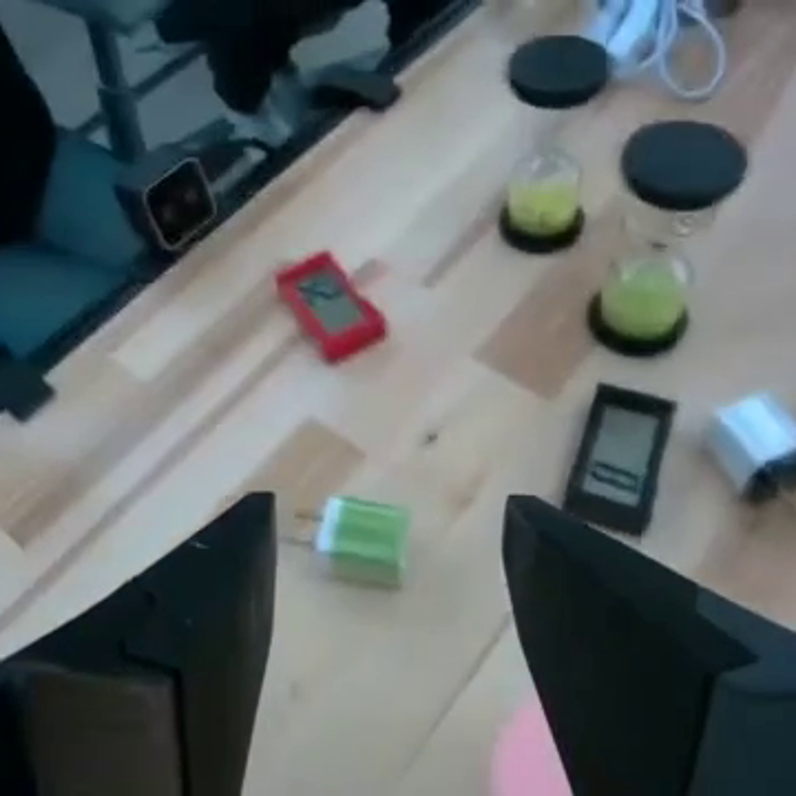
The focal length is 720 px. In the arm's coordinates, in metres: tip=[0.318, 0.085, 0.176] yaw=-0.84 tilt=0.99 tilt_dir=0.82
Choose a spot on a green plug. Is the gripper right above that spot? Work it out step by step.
Green plug: pixel (363, 538)
Going straight down, the gripper lands at: (421, 756)
Offset right in the picture ≈ -0.015 m
Offset up in the picture ≈ 0.074 m
Picture right, in the arm's axes = (cos(yaw), sin(yaw)) = (cos(-0.84), sin(-0.84)) = (0.667, -0.745)
Picture up, in the arm's axes = (-sin(yaw), cos(yaw)) = (0.745, 0.667)
Move = offset right × picture right + offset up × picture up = -0.015 × (0.667, -0.745) + 0.074 × (0.745, 0.667) = (0.045, 0.061) m
Target = tip + move = (0.318, 0.085) + (0.045, 0.061) = (0.363, 0.146) m
Distance to move = √(0.045² + 0.061²) = 0.076 m
Lined up (within 0.02 m)? 0.076 ≥ 0.02, so no
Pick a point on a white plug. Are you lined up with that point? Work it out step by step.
White plug: pixel (766, 443)
Going straight down, the gripper lands at: (421, 756)
Offset right in the picture ≈ 0.144 m
Offset up in the picture ≈ 0.103 m
Picture right, in the arm's axes = (cos(yaw), sin(yaw)) = (cos(-0.84), sin(-0.84)) = (0.667, -0.745)
Picture up, in the arm's axes = (-sin(yaw), cos(yaw)) = (0.745, 0.667)
Move = offset right × picture right + offset up × picture up = 0.144 × (0.667, -0.745) + 0.103 × (0.745, 0.667) = (0.173, -0.039) m
Target = tip + move = (0.318, 0.085) + (0.173, -0.039) = (0.491, 0.046) m
Distance to move = √(0.173² + (-0.039)²) = 0.177 m
Lined up (within 0.02 m)? 0.177 ≥ 0.02, so no
